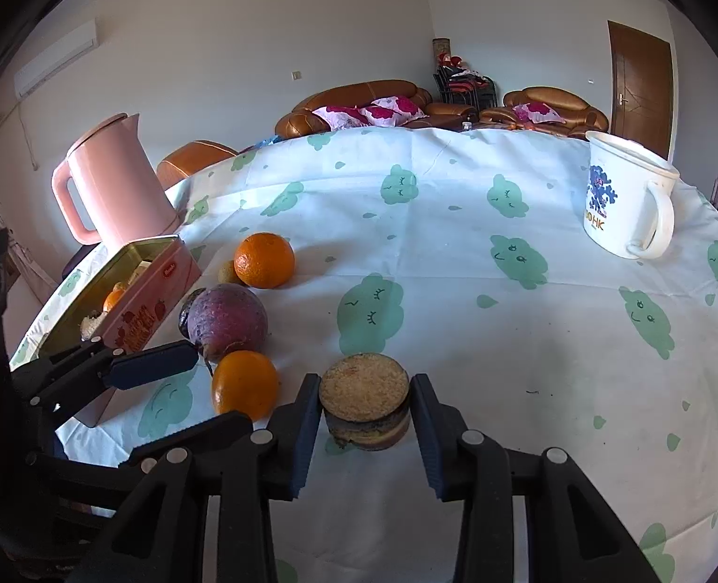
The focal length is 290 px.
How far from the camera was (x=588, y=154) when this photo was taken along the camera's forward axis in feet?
0.780

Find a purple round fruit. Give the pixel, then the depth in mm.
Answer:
(228, 322), 147 mm

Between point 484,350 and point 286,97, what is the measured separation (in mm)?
2975

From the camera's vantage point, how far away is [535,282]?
175 millimetres

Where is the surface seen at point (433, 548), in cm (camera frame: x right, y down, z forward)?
(3.0, 10.2, 7.8)

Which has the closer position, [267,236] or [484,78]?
[267,236]

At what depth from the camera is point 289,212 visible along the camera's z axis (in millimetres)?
325

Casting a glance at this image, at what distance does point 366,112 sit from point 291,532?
9.234ft

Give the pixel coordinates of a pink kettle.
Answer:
(109,181)

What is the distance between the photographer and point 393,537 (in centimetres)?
8.5

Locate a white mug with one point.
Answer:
[627,195]

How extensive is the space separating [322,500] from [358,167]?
341 millimetres

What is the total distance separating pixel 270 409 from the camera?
135mm

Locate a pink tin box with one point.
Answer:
(144, 293)

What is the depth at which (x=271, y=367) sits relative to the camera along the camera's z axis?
139 mm

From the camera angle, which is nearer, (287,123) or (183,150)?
(183,150)

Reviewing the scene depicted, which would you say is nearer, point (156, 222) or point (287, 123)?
point (156, 222)

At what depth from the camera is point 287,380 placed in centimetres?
15.5

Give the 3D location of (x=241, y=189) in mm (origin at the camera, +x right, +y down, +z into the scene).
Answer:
(-173, -151, 383)

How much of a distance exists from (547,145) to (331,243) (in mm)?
281

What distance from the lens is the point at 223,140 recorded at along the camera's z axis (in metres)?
2.107
